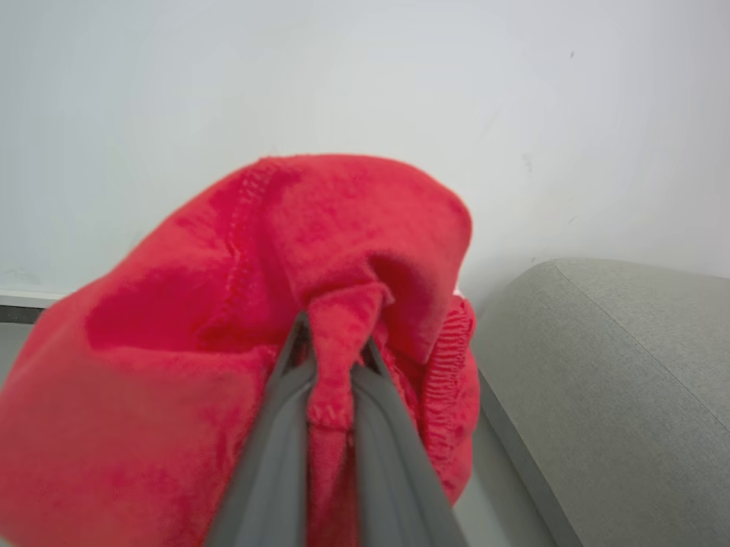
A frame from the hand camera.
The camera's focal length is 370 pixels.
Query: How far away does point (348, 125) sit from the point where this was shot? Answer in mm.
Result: 554 millimeters
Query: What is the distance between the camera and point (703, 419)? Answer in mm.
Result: 413 millimeters
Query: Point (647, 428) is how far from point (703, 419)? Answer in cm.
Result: 5.1 centimeters
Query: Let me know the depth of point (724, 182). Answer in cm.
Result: 81.7 centimeters
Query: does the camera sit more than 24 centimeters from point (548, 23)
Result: yes
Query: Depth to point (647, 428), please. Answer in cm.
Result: 43.9 centimeters
